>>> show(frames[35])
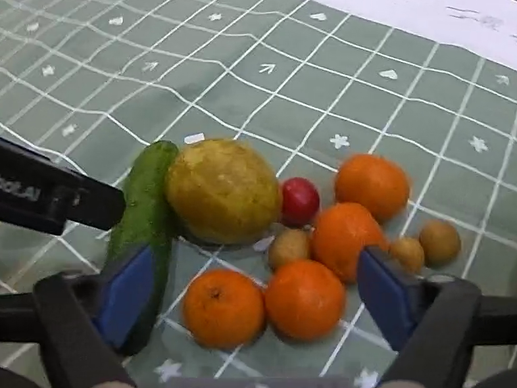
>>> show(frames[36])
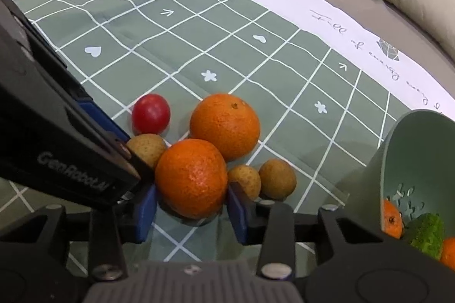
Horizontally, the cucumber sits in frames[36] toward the right.
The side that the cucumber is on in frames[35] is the left.
